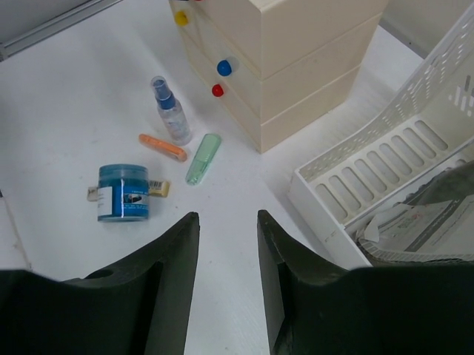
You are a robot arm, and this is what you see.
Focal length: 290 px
Suppose the planner flips the frame vertically. Which side, right or left, holds the white slotted plastic rack @ x=420, y=136? Answer: right
To close the horizontal gap between the small spray bottle @ x=170, y=110 and the gripper by moving only the small spray bottle @ x=170, y=110, should it be shifted left or right? Answer: right
